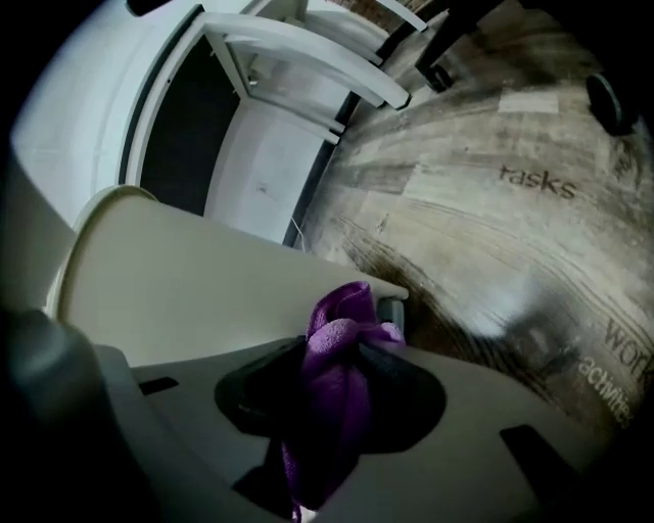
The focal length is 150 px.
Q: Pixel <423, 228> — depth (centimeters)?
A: Approx. 23.0 centimeters
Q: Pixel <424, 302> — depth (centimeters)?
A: Approx. 19.8 centimeters
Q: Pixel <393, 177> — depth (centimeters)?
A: Approx. 32.8 centimeters
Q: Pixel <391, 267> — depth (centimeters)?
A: Approx. 27.6 centimeters
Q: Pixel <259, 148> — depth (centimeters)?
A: Approx. 85.4 centimeters
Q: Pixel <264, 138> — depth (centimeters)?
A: Approx. 82.9 centimeters
